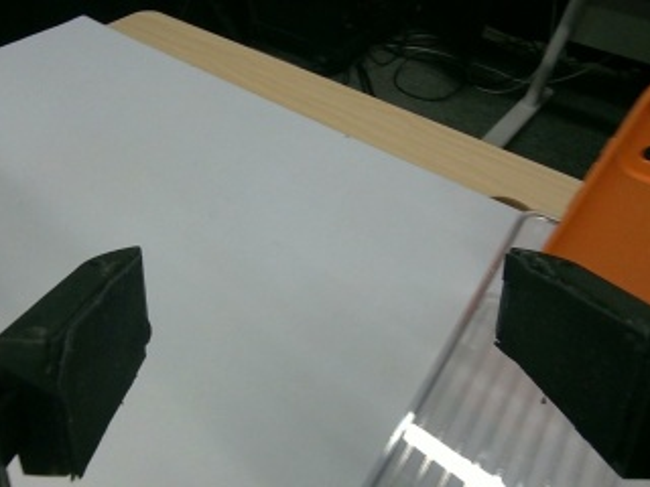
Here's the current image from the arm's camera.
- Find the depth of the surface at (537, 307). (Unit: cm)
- Close to 8.7 centimetres.
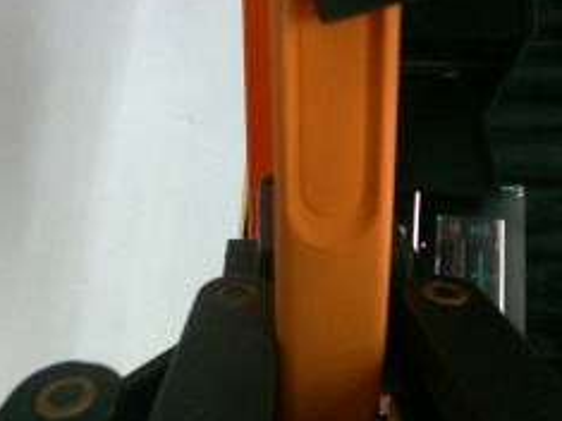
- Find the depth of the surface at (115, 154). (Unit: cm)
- Close to 24.5 centimetres.
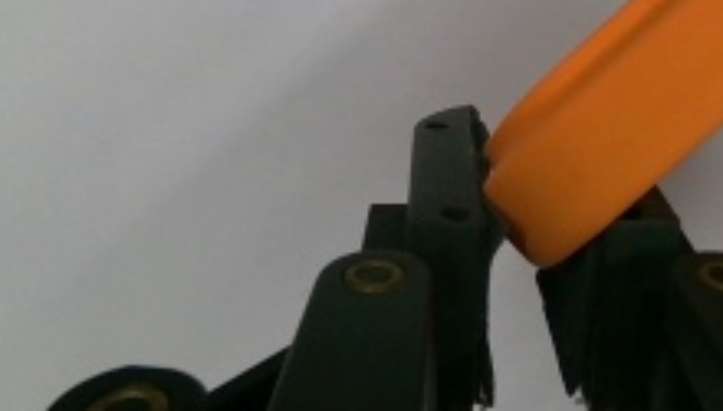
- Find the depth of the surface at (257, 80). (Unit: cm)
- Close to 24.3 centimetres.
